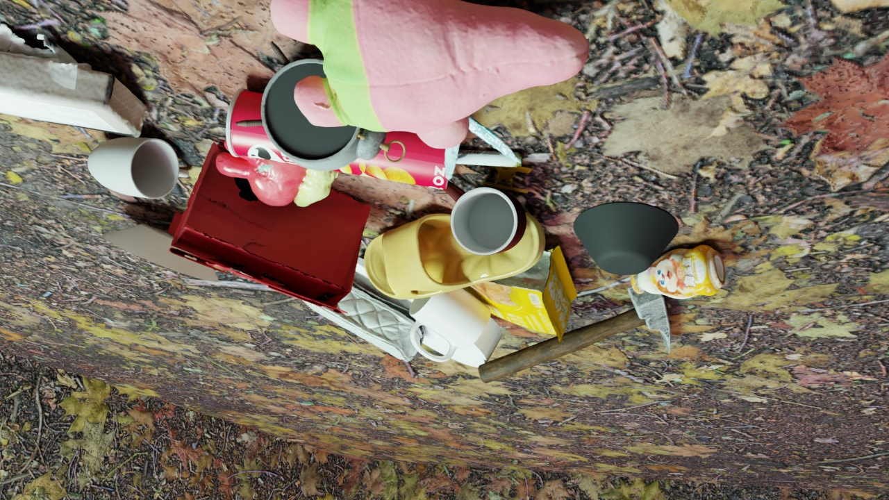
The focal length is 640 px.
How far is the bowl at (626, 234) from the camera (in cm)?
77.3
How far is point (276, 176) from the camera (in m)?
0.701
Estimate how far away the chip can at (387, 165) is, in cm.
64.8
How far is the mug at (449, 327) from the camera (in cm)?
90.1
